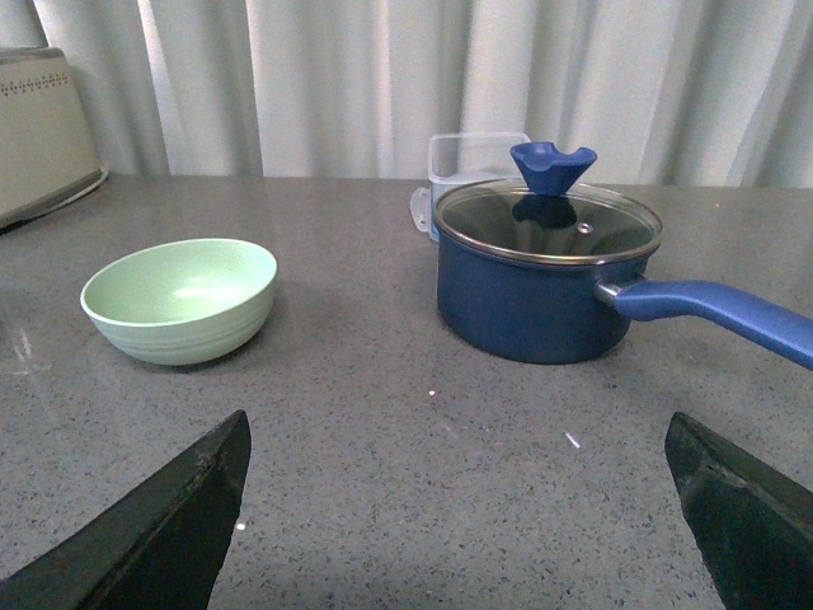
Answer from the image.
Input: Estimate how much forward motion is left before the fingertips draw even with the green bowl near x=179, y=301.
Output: 293 millimetres.
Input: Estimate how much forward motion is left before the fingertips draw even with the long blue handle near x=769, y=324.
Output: 137 millimetres.
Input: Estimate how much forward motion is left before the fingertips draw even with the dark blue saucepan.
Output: 221 millimetres.
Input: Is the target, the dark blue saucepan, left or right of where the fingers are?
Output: Right.
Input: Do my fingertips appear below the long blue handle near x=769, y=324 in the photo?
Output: Yes.
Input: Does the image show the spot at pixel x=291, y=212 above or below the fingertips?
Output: Above.
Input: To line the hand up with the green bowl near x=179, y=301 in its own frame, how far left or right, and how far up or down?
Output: Left 200 millimetres, down 135 millimetres.
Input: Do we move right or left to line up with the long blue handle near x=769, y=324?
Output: Right.
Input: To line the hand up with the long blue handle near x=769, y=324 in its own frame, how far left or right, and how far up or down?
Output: Right 171 millimetres, down 61 millimetres.
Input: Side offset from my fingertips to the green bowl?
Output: Left 200 millimetres.
